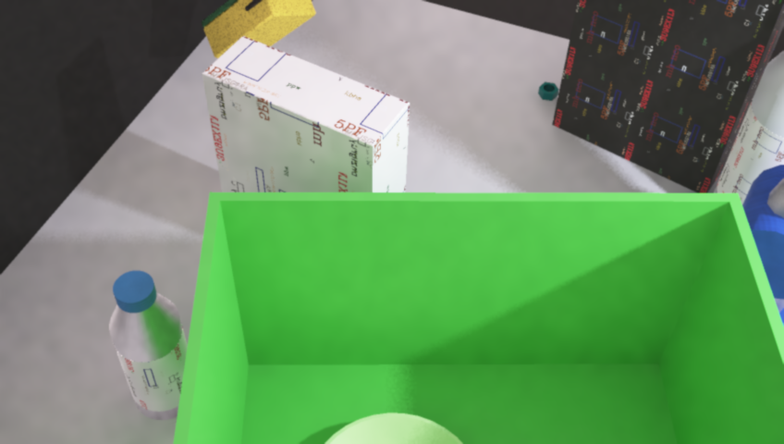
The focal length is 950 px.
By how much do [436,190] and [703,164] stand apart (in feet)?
0.88

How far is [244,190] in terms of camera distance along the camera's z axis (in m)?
0.88

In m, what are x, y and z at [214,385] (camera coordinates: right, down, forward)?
(-0.121, 0.111, 0.646)

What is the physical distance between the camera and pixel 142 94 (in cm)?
104.0

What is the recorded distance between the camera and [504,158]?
101.3cm

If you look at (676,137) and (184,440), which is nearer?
(184,440)

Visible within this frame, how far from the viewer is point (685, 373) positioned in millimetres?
775

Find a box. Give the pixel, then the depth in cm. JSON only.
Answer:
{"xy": [301, 126], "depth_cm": 77.0}

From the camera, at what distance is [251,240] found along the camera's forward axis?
70.5cm

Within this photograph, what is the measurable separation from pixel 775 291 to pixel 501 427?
10.02 inches

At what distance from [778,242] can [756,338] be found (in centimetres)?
14.9

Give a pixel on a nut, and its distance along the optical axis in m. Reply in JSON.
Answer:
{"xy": [550, 92], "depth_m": 1.067}

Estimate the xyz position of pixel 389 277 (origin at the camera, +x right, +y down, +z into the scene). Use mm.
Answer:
(-2, 44, 743)

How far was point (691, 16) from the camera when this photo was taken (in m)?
0.86

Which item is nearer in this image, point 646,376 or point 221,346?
point 221,346

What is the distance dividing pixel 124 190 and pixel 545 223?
1.559 ft

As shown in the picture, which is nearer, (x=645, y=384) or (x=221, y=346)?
(x=221, y=346)

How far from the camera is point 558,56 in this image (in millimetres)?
1124

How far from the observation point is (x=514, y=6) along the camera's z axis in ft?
7.60
